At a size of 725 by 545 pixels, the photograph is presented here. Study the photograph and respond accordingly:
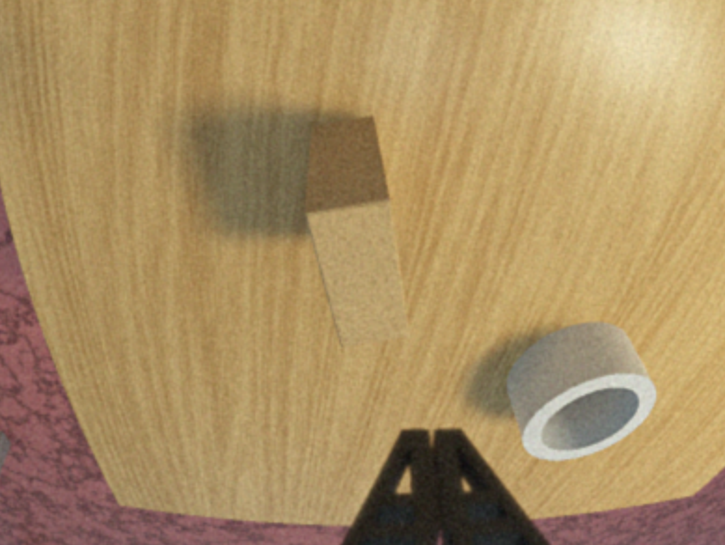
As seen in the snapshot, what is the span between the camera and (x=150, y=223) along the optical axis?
0.258 meters

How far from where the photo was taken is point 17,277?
42.26 inches

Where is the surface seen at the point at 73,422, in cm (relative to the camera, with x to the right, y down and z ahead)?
(-96.7, 49.7, 145.6)

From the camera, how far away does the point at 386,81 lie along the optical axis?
219 millimetres

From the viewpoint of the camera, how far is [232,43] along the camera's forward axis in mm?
204

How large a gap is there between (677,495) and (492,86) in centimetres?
64.6

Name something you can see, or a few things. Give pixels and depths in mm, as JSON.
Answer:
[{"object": "box", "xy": [355, 232], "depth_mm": 175}]

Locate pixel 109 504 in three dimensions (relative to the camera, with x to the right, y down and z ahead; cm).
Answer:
(-109.9, 99.7, 184.6)

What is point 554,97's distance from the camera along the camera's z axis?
0.742 feet

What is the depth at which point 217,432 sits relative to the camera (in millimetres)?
381

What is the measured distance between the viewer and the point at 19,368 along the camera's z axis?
4.212 ft

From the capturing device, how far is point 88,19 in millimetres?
188
